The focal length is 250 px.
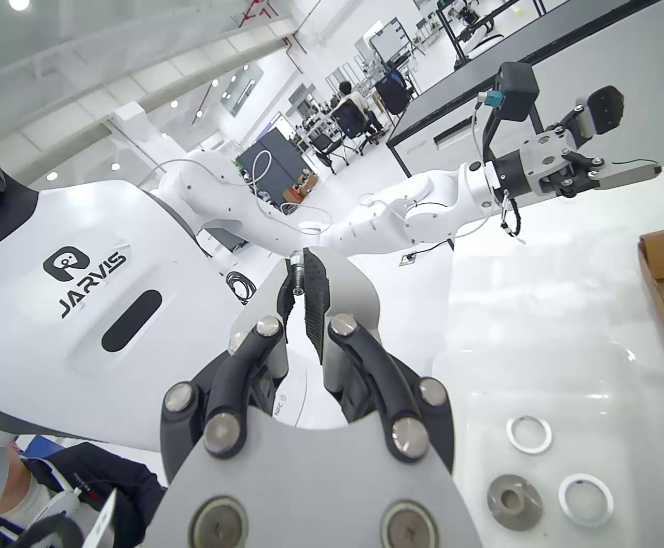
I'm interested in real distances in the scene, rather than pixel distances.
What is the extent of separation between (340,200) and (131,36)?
4.453 meters

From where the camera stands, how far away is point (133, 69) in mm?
4136

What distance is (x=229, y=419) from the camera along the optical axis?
0.058m

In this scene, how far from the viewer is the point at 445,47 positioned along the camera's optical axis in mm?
3493

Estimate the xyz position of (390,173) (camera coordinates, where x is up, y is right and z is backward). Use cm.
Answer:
(98.7, 78.5, -261.8)

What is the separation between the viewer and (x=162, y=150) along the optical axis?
431.7 centimetres

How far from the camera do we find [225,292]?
348 millimetres

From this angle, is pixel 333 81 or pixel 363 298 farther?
pixel 333 81

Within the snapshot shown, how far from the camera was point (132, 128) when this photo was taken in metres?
4.112

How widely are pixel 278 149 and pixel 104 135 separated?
3121 millimetres

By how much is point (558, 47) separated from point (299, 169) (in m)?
3.838

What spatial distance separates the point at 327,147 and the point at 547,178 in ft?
12.477

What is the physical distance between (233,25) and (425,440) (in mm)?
7299

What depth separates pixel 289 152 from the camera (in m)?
3.952

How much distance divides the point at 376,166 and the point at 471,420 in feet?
10.250

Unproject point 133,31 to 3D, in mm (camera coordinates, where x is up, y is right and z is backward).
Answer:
(3809, -2954, -3716)

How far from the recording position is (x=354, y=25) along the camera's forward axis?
4453 millimetres

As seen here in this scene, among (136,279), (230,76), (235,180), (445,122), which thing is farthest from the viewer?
(230,76)

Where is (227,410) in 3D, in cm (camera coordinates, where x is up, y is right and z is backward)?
(-3.6, -2.2, -6.1)

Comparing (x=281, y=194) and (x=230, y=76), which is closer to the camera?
(x=281, y=194)

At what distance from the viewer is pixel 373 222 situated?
0.397 meters

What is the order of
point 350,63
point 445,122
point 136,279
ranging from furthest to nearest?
1. point 350,63
2. point 445,122
3. point 136,279

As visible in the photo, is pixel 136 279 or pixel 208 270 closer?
pixel 136 279
